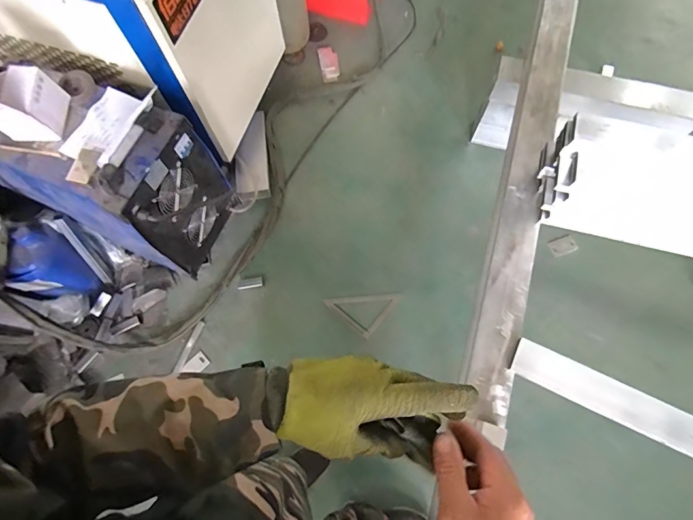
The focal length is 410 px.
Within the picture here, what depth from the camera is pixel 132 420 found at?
34.3 centimetres

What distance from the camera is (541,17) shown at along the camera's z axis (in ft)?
4.09

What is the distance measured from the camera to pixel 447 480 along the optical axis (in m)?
0.34

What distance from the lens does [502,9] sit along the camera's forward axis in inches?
73.28

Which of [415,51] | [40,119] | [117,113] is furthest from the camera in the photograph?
[415,51]

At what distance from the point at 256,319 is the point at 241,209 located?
0.39 metres

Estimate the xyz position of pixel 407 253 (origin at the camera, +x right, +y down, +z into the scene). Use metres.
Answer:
(0.214, -0.024, 1.442)

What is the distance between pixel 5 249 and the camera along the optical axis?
1.13m

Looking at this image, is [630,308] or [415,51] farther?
[415,51]

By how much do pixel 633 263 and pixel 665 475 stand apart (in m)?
0.64

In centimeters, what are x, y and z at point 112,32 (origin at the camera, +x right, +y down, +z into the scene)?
(-63.2, -61.4, 110.5)

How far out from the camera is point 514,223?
1.05m

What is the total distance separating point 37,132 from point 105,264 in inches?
21.70

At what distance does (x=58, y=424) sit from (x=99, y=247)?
121.0 centimetres

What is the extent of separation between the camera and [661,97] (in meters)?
1.25

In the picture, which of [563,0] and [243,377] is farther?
[563,0]

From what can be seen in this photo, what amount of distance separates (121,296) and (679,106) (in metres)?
1.85

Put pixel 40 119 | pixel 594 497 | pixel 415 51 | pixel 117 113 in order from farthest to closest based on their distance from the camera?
pixel 415 51 → pixel 594 497 → pixel 117 113 → pixel 40 119

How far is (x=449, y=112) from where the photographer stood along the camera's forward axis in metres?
1.64

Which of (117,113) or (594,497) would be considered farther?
(594,497)

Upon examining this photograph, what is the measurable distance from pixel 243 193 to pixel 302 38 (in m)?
0.74

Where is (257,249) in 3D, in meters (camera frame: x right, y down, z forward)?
(-0.314, -0.038, 1.449)

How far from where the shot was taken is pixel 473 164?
1.52 metres
